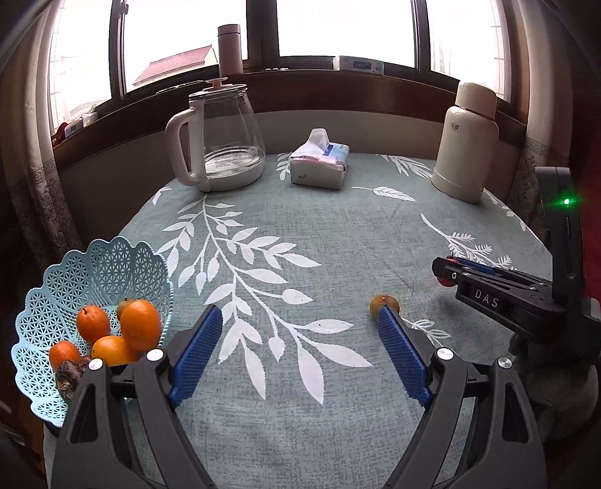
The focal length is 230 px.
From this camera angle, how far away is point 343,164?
15.11 inches

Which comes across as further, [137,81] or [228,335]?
[137,81]

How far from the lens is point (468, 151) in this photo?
32.4cm

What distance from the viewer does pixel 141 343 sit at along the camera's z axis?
0.447 ft

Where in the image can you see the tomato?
[445, 282]

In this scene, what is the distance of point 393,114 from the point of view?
544mm

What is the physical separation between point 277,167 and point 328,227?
9.35 inches

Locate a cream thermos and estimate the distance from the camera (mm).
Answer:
(468, 143), 316 mm

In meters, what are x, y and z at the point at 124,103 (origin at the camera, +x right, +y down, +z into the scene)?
(-0.612, -0.503, 0.518)

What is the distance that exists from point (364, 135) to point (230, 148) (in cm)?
39.3

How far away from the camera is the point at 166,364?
0.07m

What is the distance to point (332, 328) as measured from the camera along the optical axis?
19.5 centimetres

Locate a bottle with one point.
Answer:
(230, 49)

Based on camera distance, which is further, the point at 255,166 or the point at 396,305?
the point at 255,166

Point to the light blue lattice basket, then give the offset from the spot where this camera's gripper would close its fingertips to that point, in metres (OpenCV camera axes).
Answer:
(101, 263), offset (-0.236, -0.014, 0.072)

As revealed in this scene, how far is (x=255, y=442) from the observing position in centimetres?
11.7

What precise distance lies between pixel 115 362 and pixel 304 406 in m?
0.15

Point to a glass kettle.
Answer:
(222, 139)

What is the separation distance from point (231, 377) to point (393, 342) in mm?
132

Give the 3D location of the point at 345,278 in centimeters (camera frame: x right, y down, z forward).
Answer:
(4.9, 3.4, 23.9)

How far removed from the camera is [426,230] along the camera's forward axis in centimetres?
29.7

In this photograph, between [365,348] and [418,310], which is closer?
[365,348]

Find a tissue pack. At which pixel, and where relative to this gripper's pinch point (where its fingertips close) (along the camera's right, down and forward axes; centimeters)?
[319, 166], offset (3.7, -17.2, 24.5)
